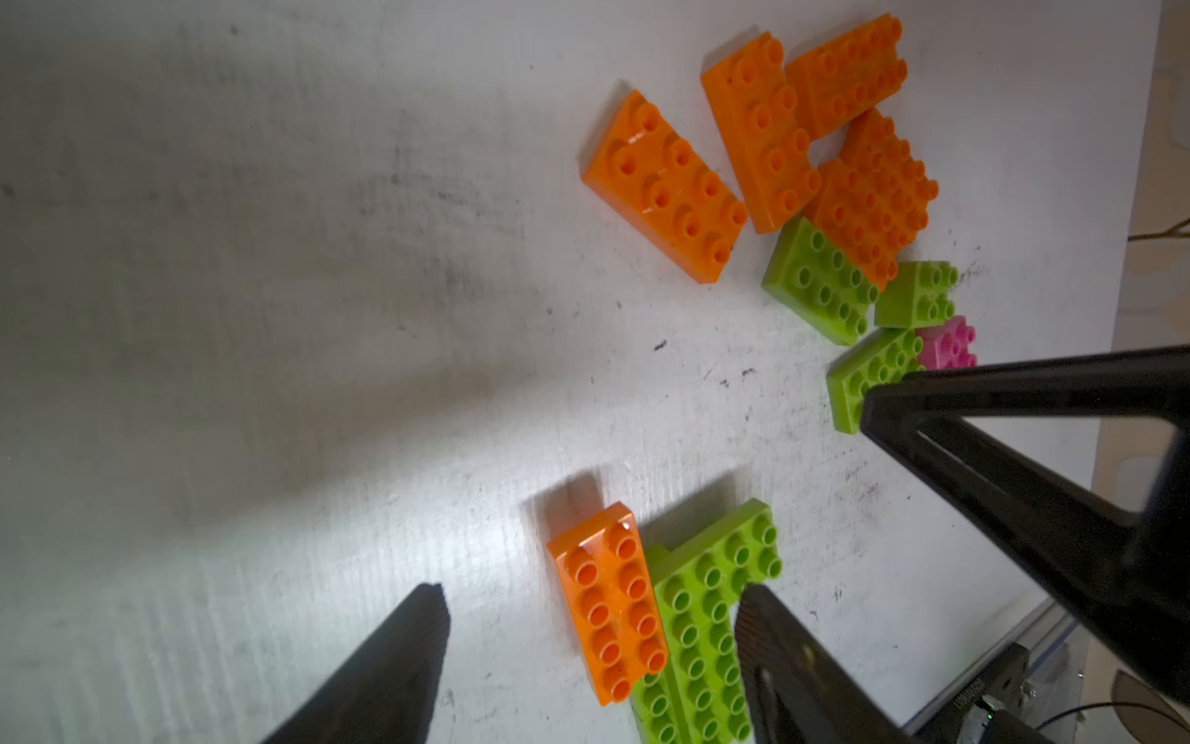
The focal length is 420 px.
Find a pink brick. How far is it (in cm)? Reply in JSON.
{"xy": [948, 339], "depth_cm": 22.2}
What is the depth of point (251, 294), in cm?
10.7
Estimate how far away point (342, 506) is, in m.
0.123
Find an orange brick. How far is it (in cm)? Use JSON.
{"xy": [646, 172], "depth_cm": 14.3}
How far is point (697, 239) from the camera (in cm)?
14.9
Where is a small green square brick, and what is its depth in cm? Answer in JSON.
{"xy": [882, 360], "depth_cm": 21.8}
